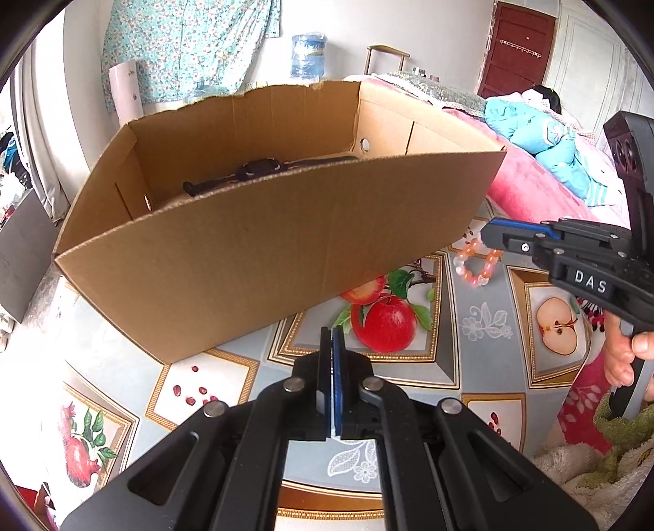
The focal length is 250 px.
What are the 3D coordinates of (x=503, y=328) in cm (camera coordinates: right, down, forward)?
(15.9, 4.8, 18.4)

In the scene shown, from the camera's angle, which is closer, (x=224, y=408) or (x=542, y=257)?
(x=224, y=408)

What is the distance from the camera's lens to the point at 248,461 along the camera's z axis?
0.046m

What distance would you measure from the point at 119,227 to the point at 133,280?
0.029m

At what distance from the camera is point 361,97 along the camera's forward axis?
27.4cm

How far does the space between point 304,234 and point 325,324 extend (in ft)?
0.272

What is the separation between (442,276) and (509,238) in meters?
0.074

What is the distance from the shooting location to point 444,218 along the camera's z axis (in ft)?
0.598

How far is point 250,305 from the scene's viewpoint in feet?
0.467

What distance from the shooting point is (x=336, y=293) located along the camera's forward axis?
0.188 m

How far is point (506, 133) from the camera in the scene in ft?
1.963

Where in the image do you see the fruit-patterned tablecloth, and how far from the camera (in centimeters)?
(483, 356), 16.8 centimeters

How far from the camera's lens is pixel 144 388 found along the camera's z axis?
13.4 centimetres

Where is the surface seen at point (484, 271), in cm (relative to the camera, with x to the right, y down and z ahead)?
(14.4, -0.4, 20.0)

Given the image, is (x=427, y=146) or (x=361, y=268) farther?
(x=427, y=146)

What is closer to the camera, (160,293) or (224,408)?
(224,408)

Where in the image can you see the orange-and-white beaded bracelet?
(477, 261)

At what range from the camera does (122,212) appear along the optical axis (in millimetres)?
138

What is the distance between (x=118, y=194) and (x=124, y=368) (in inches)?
5.29
